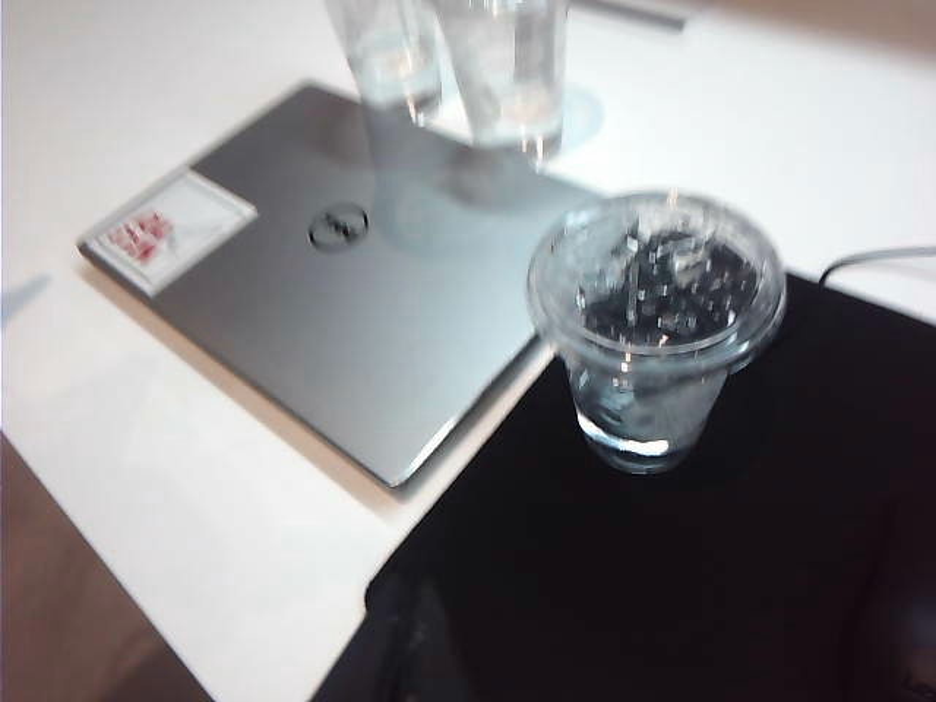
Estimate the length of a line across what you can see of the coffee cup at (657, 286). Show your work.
True size ≈ 10.2 cm
Endpoints: (574, 401), (719, 203)
Size in pixels = √((719 − 574)² + (401 − 203)²) = 245 px
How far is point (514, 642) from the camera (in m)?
0.285
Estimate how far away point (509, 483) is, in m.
0.331
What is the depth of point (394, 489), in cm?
32.8
